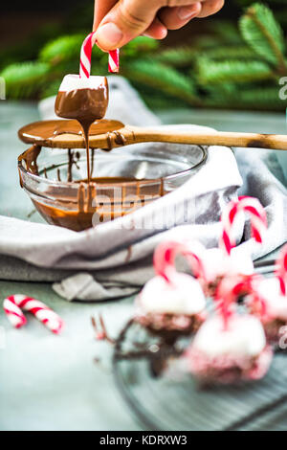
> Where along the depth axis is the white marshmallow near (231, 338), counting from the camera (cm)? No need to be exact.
Roughly 45 centimetres from the viewpoint.
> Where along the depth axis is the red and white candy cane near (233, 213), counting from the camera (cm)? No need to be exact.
Roughly 53 centimetres from the viewpoint.
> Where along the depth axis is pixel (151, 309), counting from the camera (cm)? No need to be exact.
Roughly 48 centimetres from the viewpoint.
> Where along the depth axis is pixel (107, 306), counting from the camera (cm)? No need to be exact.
Roughly 52 centimetres from the viewpoint.
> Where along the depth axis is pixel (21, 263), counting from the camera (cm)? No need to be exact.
Roughly 55 centimetres from the viewpoint.
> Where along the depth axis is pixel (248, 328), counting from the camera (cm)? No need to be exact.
Roughly 46 centimetres from the viewpoint.
